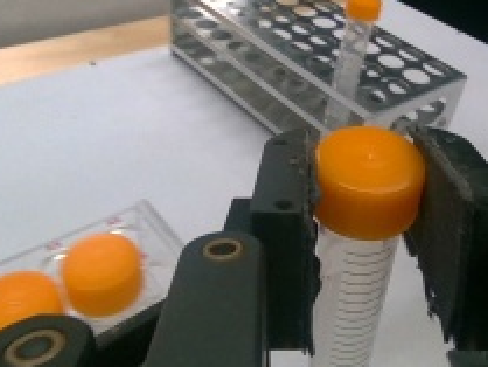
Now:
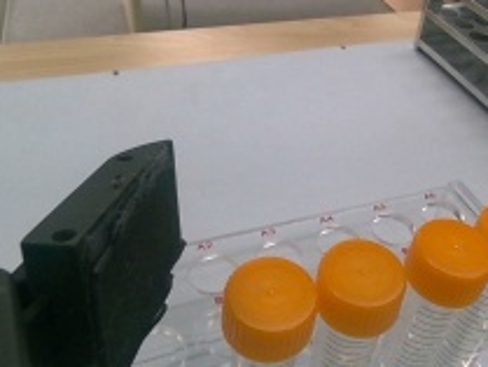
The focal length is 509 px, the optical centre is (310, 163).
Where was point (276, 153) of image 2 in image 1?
[6, 194]
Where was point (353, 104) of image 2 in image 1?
[100, 123]
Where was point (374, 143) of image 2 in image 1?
[120, 162]
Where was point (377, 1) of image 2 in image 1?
out of view
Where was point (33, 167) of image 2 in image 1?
out of view
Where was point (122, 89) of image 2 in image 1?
out of view
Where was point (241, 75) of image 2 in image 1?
out of view
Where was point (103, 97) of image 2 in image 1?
out of view
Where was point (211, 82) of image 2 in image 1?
out of view
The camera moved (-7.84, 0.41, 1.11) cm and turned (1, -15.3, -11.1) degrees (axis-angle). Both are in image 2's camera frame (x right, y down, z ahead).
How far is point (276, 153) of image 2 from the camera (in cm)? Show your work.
In image 1: (6, 194)
Lens distortion: small
Corrected for the turn = (6, 194) rotated by (-1, 15.3, 11.1) degrees = (167, 159)
Parallax in x = 167 - 276 = -109 px
Pixels from centre = 167 - 310 = -143 px
Depth = (focal length * move right - pixels from centre * move ahead) / parallax = (509 * (-7.84) - (-143) * 1.11) / (-109) = (-3990.56 - (-158.73)) / (-109) = -3831.83 / (-109) = 35.2 cm
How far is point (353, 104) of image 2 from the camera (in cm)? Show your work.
In image 1: (100, 123)
Lens distortion: small
Corrected for the turn = (100, 123) rotated by (-1, 15.3, 11.1) degrees = (256, 110)
Parallax in x = 256 - 353 = -97 px
Pixels from centre = 256 - 310 = -54 px
Depth = (focal length * move right - pixels from centre * move ahead) / parallax = (509 * (-7.84) - (-54) * 1.11) / (-97) = (-3990.56 - (-59.94)) / (-97) = -3930.62 / (-97) = 40.5 cm
